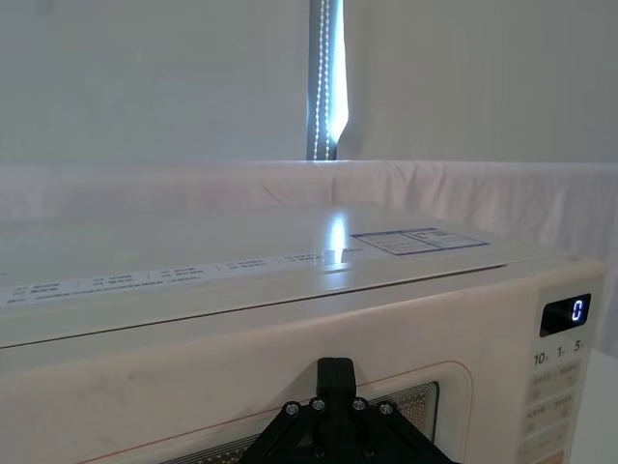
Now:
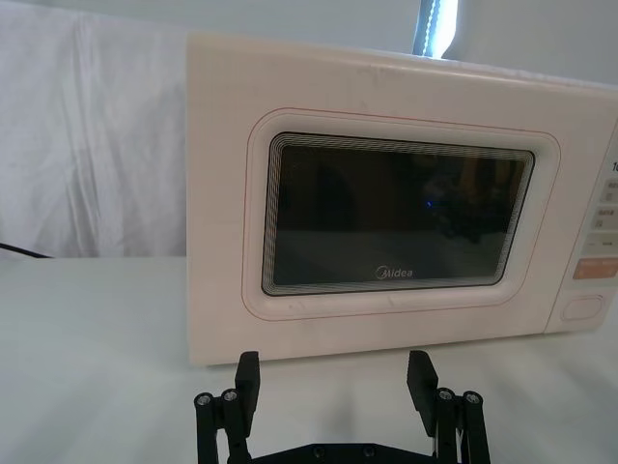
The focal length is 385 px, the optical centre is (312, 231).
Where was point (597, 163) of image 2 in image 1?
[518, 367]
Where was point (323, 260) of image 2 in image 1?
out of view
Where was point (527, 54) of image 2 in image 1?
[424, 129]
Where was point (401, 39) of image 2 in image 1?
[290, 127]
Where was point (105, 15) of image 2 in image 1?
out of view
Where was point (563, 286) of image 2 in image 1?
out of view
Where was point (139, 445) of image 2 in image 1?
out of view
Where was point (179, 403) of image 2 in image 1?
out of view
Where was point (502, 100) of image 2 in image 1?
[372, 345]
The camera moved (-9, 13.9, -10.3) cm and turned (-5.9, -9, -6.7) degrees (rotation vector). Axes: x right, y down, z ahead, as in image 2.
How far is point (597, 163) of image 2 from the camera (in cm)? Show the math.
Same point in image 1: (518, 367)
Lens distortion: small
Corrected for the turn = (518, 367) rotated by (5.9, 9, 6.7) degrees = (577, 363)
Disparity in y = 363 - 163 = 200 px
Pixels from centre = 363 - 231 = 132 px
Depth = (focal length * move down - pixels from centre * move ahead) / disparity = (385 * 13.9 - 132 * (-10.3)) / 200 = (5351.5 - (-1359.6)) / 200 = 6711.1 / 200 = 33.6 cm
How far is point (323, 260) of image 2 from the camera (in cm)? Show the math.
Same point in image 1: out of view, so can't triangulate
Depth by eye: about 30.2 cm
